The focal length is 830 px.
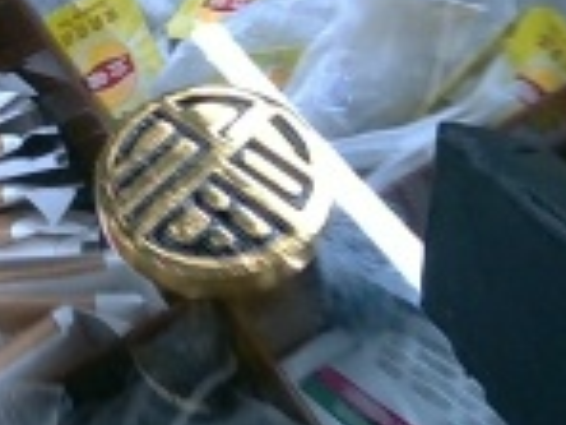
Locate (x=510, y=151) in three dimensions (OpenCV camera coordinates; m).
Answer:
(0.024, -0.007, 0.095)

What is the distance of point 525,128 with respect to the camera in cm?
17.5

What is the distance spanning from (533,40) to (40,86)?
11.3 cm

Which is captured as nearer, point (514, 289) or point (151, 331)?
point (514, 289)

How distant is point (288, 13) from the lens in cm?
17.0

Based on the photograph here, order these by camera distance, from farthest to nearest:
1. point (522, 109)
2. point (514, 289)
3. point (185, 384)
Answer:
point (522, 109)
point (185, 384)
point (514, 289)

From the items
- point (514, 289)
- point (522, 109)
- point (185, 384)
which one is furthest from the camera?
point (522, 109)

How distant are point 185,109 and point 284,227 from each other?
0.096 feet

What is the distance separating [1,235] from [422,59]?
95 mm

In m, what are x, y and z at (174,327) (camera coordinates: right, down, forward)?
(-0.018, 0.019, 0.140)

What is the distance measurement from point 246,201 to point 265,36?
0.048m

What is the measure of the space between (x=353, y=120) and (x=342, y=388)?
0.054 metres

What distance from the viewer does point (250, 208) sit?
0.135 meters

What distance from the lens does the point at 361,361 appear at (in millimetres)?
167

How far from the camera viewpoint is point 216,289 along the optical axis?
13.2 cm

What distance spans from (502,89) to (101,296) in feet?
0.281

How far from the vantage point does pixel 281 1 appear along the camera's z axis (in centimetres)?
17.0

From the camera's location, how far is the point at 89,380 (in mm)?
133

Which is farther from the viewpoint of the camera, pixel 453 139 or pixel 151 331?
pixel 151 331

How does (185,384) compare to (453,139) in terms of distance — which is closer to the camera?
(453,139)

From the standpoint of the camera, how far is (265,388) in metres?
0.133

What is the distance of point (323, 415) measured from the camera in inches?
6.42

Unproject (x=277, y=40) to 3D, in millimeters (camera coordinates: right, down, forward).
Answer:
(-2, -35, 171)
